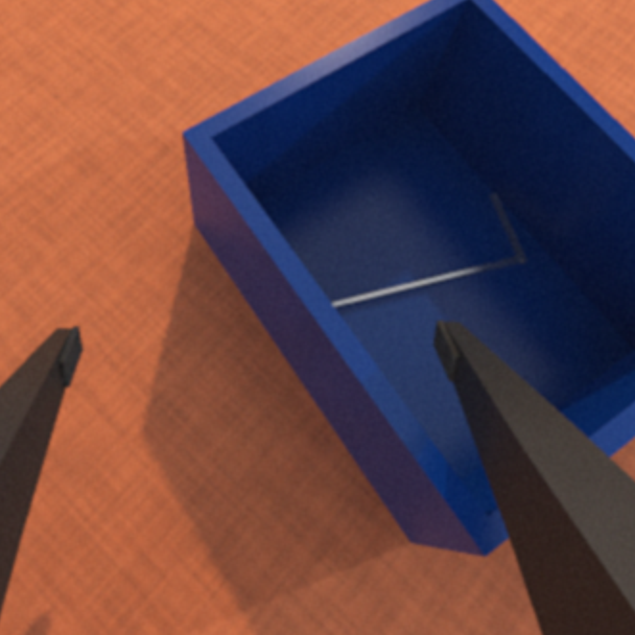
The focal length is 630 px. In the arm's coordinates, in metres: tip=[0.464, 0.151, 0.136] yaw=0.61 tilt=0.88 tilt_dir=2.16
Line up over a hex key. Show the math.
Hex key: at (449, 275)
Where the gripper would land if it went straight down: (250, 377)
Offset right in the picture ≈ 0.076 m
Offset up in the picture ≈ 0.037 m
Picture right, in the arm's axes = (cos(yaw), sin(yaw)) = (cos(0.61), sin(0.61)) = (0.820, 0.573)
Picture up, in the arm's axes = (-sin(yaw), cos(yaw)) = (-0.573, 0.820)
Move = offset right · picture right + offset up · picture up = 0.076 · (0.820, 0.573) + 0.037 · (-0.573, 0.820) = (0.041, 0.074) m
New position = tip + move = (0.464, 0.151) + (0.041, 0.074) = (0.505, 0.225) m
Length of the move = √(0.041² + 0.074²) = 0.085 m
Lined up before the move (within 0.02 m)? 0.085 ≥ 0.02, so no
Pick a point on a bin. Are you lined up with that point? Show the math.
Bin: at (419, 206)
Where the gripper would land if it went straight down: (250, 377)
Offset right in the picture ≈ 0.069 m
Offset up in the picture ≈ 0.068 m
Picture right, in the arm's axes = (cos(yaw), sin(yaw)) = (cos(0.61), sin(0.61)) = (0.820, 0.573)
Picture up, in the arm's axes = (-sin(yaw), cos(yaw)) = (-0.573, 0.820)
Move = offset right · picture right + offset up · picture up = 0.069 · (0.820, 0.573) + 0.068 · (-0.573, 0.820) = (0.018, 0.095) m
New position = tip + move = (0.464, 0.151) + (0.018, 0.095) = (0.482, 0.246) m
Length of the move = √(0.018² + 0.095²) = 0.097 m
Lined up (within 0.02 m)? 0.097 ≥ 0.02, so no
